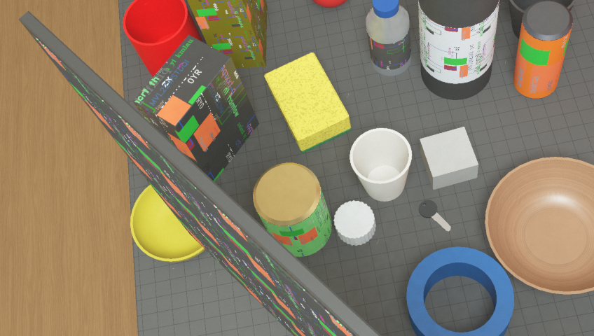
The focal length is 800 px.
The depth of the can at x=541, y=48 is 881 mm.
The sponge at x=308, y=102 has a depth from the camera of 987 mm.
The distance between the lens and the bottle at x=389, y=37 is 951 mm.
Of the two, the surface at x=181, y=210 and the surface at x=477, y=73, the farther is the surface at x=477, y=73.
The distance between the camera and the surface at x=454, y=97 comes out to 994 mm.
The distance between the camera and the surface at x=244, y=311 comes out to 926 mm.
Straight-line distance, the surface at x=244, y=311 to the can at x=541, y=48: 445 mm.
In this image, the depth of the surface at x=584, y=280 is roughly 861 mm.
